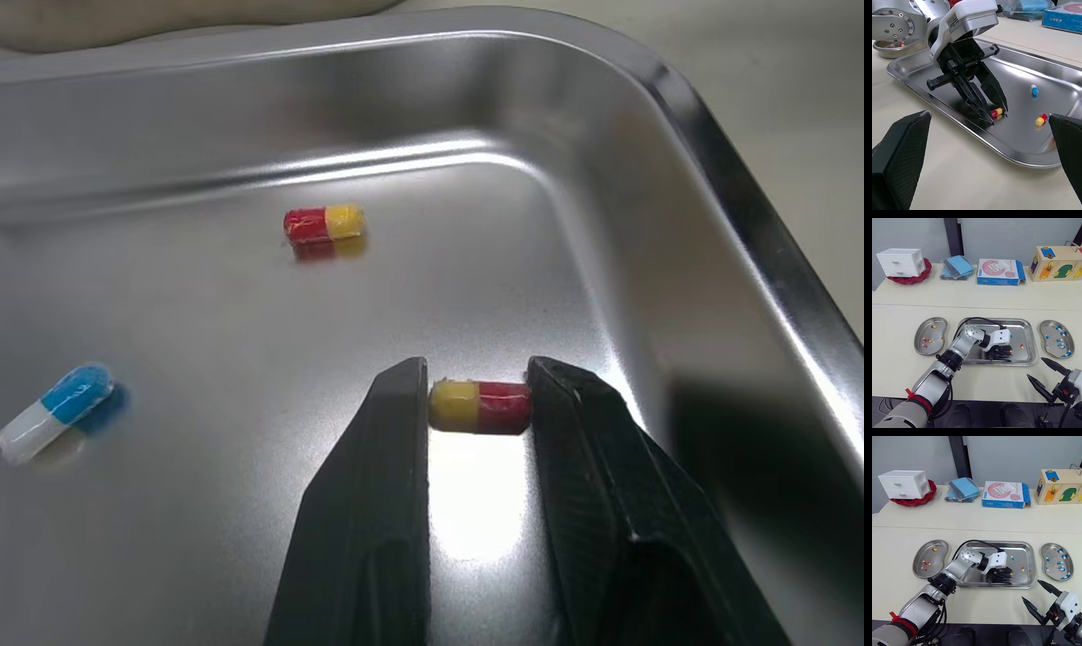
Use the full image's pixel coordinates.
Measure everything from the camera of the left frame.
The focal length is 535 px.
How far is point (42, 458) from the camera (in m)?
0.103
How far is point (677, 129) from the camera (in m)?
0.109
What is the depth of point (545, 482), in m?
0.090
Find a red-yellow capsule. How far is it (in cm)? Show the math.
Pixel: (482, 405)
Edge pixels: (477, 433), (480, 382)
Size in the image = √((480 - 477)² + (433 - 382)²) = 51 px
Real size ≈ 1.0 cm
Depth = focal length · real size / size in the image = 535 · 1.0 / 51 = 10.5 cm
